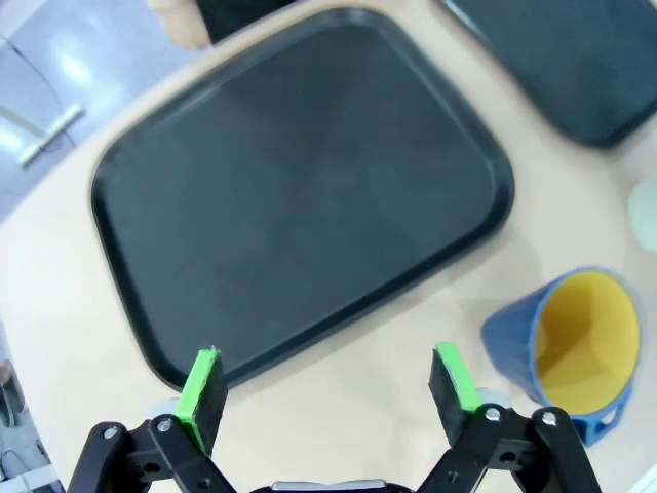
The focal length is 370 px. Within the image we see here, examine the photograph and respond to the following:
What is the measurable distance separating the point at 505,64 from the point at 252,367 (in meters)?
0.355

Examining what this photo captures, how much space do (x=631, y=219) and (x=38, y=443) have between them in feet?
6.745

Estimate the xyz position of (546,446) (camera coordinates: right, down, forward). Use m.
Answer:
(0.057, 0.050, 0.076)

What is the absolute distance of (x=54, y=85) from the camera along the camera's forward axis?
151.9 centimetres

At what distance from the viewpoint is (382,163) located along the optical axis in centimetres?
29.4

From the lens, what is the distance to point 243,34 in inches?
13.39

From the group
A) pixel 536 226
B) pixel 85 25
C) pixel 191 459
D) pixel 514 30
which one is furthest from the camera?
pixel 85 25

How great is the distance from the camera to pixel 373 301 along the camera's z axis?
27.1cm

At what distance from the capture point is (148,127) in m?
0.327

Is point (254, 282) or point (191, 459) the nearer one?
point (191, 459)

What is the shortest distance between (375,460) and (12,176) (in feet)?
7.231

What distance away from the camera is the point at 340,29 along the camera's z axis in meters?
0.320

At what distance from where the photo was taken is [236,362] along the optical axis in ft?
0.931

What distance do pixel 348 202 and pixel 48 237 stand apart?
0.331 m

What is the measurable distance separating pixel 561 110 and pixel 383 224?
0.209 metres

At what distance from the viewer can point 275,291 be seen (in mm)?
289

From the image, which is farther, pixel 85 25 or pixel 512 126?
pixel 85 25

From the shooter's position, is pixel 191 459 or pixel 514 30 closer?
pixel 191 459

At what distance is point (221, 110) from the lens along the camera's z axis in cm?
32.1

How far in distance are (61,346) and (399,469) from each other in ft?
1.147

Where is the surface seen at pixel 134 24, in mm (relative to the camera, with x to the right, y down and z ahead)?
(-999, -1191, 1485)

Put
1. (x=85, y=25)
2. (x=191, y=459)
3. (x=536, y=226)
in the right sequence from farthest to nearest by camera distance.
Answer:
(x=85, y=25), (x=536, y=226), (x=191, y=459)

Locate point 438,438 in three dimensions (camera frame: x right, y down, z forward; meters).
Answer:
(0.088, 0.145, 0.259)
